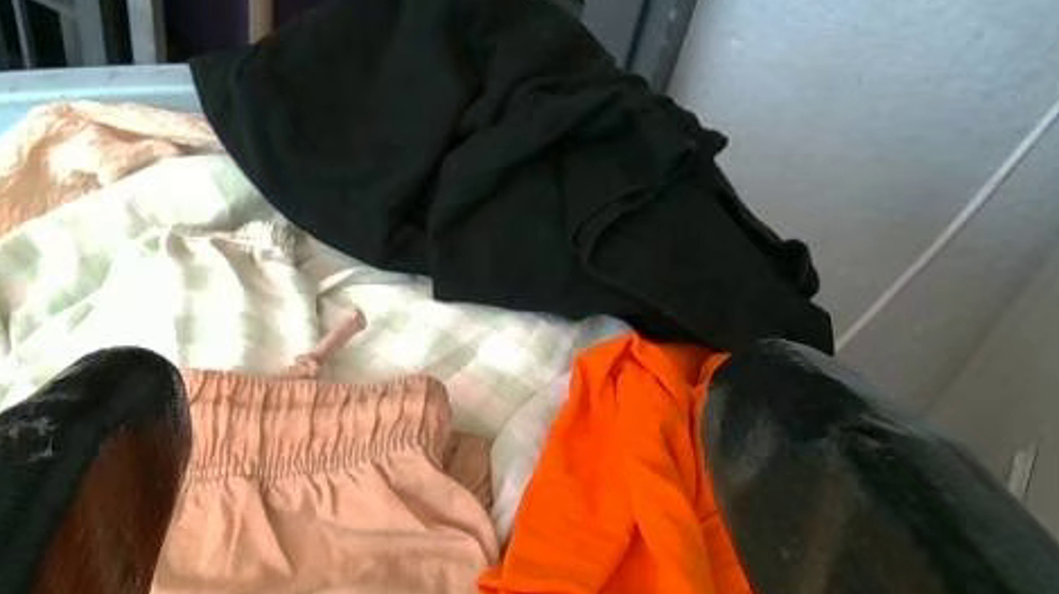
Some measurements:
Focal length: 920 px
### How long is the black garment at (441,123) in reality? No need to be exact.
Best guess, 0.24 m.

### What depth does the camera see the black garment at (441,123) at? No need to be exact.
It's roughly 0.35 m from the lens.

